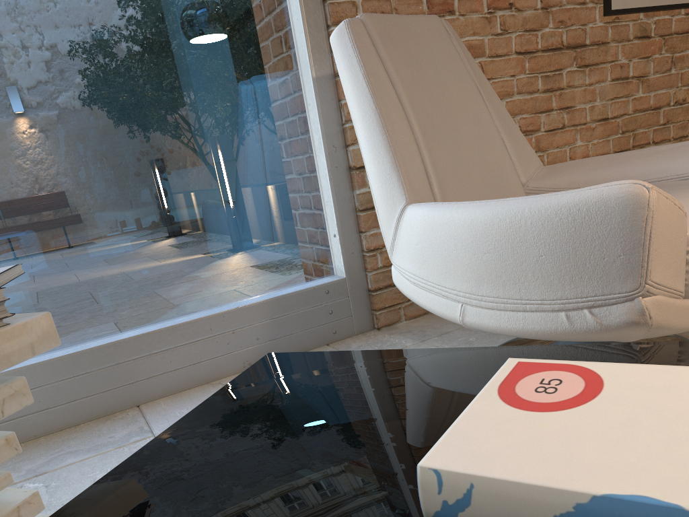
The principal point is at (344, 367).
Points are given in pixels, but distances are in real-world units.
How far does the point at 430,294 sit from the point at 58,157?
3.82 feet

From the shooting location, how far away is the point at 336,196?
6.77 feet

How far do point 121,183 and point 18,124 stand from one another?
300mm

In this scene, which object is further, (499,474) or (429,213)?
(429,213)

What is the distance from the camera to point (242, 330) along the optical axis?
2.02m

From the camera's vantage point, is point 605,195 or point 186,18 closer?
point 605,195

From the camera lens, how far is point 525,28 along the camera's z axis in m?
2.22

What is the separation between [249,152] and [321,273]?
49 centimetres

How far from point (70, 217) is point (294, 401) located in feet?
4.23

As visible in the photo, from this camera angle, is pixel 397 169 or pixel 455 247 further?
pixel 397 169

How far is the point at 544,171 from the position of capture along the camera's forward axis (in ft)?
5.96

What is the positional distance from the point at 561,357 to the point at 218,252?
1426mm

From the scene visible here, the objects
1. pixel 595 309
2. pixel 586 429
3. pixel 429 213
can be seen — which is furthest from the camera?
pixel 429 213

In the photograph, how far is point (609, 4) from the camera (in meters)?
2.34

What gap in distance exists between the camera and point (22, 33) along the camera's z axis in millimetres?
1594

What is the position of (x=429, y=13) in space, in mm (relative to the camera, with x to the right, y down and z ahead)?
(294, -1224, 2025)

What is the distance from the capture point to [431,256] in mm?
1340

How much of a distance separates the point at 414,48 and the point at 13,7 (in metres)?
1.09

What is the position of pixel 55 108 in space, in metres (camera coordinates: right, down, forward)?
(-0.82, -0.74, 1.67)

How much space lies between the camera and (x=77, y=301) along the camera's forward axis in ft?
5.95

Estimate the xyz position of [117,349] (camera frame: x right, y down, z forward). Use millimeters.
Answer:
(-713, -57, 1841)

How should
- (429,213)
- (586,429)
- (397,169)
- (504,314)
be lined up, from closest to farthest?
(586,429) → (504,314) → (429,213) → (397,169)

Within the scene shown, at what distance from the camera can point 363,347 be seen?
6.86 feet
